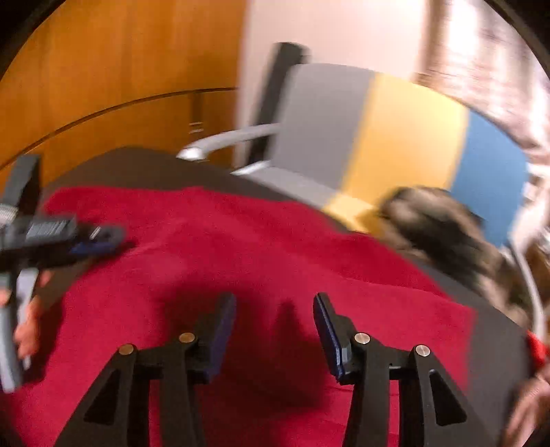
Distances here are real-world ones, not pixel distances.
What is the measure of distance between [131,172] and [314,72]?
32.94 inches

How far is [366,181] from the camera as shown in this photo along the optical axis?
752mm

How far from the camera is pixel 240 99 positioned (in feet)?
4.022

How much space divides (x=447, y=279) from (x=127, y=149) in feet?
3.192

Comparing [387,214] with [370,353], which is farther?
[387,214]

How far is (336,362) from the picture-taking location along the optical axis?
0.232ft

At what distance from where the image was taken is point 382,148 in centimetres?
66.9

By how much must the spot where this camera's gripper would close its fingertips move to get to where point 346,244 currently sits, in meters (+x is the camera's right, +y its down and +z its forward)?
(0.092, -0.030, 0.135)

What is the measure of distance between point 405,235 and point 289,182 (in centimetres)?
53.1

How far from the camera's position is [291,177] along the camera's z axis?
89.4 cm

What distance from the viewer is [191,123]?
1.040 meters

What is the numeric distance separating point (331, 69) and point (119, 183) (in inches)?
35.46

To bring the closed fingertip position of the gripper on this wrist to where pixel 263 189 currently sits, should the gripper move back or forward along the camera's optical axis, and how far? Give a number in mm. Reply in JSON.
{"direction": "forward", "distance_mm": 257}

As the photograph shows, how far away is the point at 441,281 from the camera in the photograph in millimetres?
247

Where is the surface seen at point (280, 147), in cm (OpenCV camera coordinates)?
(2.8, -43.0, 92.2)

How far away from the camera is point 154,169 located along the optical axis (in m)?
0.439

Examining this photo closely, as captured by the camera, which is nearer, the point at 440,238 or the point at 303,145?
the point at 440,238

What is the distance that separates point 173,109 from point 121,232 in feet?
3.418

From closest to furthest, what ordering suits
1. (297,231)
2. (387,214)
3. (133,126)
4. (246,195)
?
(297,231)
(246,195)
(387,214)
(133,126)

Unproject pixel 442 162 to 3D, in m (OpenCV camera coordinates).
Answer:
(0.606, -0.280, 0.546)

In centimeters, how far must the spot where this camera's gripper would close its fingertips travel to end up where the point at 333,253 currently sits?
14.5

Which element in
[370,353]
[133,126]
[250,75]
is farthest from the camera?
[250,75]

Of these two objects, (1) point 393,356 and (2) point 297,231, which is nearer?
(1) point 393,356

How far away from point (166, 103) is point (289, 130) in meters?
0.669

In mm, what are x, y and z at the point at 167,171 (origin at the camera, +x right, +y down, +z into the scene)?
(-251, -159, 430)

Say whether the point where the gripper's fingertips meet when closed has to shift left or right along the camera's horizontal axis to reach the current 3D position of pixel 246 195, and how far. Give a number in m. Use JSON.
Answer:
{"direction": "left", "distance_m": 0.052}

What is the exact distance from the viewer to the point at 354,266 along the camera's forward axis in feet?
0.791
